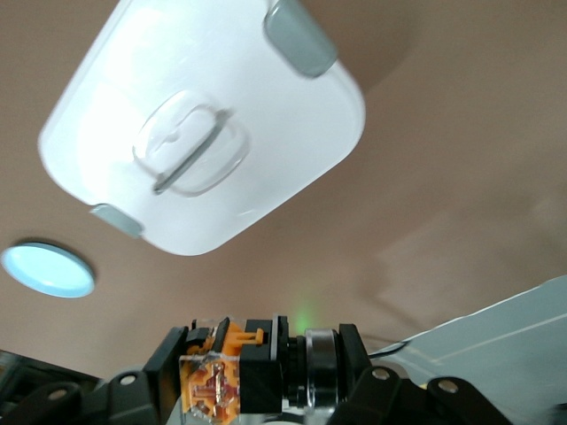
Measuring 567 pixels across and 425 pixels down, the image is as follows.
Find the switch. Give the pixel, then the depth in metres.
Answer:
(235,373), 0.131 metres

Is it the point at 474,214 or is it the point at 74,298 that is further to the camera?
the point at 74,298

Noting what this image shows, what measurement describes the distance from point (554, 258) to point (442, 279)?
208 mm

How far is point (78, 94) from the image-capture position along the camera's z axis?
32.3 cm

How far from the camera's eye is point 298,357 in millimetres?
137

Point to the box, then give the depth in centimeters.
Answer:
(205, 133), 34.8 centimeters

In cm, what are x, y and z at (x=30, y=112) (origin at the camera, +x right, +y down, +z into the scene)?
(-38.3, -15.2, 51.0)

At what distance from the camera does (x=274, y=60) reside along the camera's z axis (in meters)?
0.29

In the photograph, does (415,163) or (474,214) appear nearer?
(415,163)

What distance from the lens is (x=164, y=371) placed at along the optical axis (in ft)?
0.41

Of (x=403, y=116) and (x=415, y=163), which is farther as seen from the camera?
(x=415, y=163)

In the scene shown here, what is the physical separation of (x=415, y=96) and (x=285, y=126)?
0.23 meters

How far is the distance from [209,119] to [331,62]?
12.8cm

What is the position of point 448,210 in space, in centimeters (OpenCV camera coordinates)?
(28.4, -0.6, 59.4)

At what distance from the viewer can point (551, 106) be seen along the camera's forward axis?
46.0cm

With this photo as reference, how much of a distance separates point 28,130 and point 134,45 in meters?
0.36

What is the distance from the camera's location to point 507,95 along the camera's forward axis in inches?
17.83

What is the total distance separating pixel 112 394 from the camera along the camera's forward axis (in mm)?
104

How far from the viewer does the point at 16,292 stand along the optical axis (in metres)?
0.86
